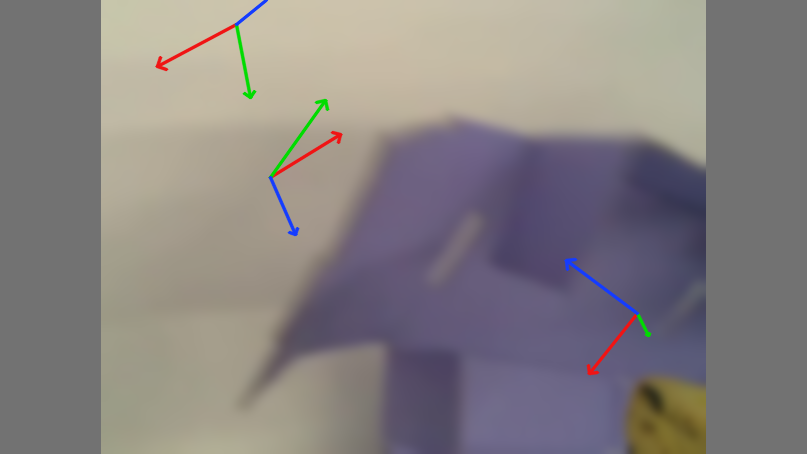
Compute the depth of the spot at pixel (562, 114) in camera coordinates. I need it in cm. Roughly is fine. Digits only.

43

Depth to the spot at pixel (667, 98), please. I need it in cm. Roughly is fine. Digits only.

49

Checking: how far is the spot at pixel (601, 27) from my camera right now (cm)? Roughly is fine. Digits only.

52

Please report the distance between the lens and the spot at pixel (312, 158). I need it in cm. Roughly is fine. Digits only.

32

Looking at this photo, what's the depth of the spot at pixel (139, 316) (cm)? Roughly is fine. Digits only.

24

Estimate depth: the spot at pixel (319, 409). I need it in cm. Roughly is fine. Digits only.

25

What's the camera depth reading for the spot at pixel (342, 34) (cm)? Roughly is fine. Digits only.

39

